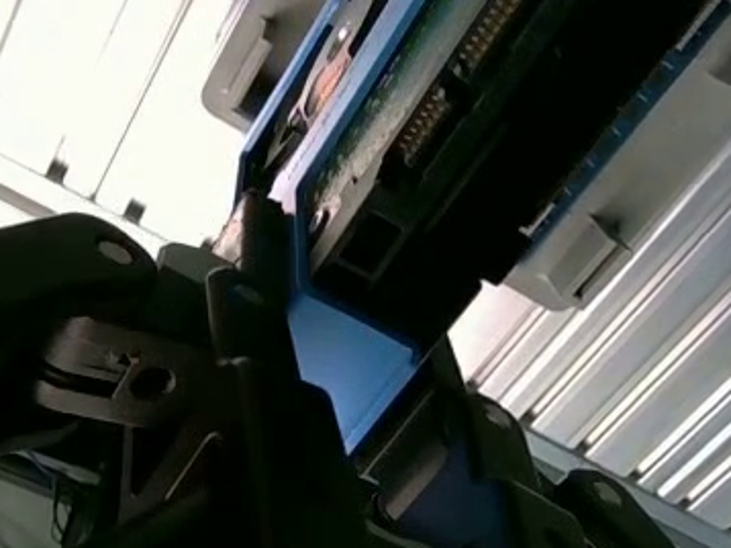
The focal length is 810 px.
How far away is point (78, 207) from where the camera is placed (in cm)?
37.8

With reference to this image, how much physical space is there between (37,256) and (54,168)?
299 mm

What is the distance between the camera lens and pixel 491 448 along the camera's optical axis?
11.7cm

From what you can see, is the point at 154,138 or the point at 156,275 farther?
the point at 154,138

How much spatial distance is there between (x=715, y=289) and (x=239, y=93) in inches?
10.11

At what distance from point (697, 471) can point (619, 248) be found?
0.584 ft

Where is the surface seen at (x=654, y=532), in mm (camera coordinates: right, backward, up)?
(41, -118, -37)

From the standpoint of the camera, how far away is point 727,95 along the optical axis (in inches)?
14.80

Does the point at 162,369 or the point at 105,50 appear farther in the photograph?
the point at 105,50

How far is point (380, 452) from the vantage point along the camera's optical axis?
0.134 metres

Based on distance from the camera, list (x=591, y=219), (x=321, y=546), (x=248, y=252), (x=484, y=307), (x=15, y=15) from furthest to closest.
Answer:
(x=484, y=307)
(x=591, y=219)
(x=15, y=15)
(x=248, y=252)
(x=321, y=546)

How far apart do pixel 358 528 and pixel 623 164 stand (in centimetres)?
33.6

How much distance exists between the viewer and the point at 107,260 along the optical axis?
0.338ft

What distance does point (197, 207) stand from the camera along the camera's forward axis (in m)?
0.383

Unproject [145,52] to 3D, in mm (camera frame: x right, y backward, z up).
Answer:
(-96, -350, 96)

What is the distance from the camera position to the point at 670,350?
17.36 inches

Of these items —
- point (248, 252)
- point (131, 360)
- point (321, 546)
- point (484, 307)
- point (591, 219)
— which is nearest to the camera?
point (321, 546)

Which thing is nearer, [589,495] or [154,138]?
[589,495]

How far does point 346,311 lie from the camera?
0.126 metres

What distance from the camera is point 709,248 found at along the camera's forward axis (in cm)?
41.5

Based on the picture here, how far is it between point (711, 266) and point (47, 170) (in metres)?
0.325

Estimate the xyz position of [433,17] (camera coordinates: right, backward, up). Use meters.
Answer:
(0.010, -0.130, 0.039)

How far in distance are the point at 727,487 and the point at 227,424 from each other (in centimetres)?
47.0
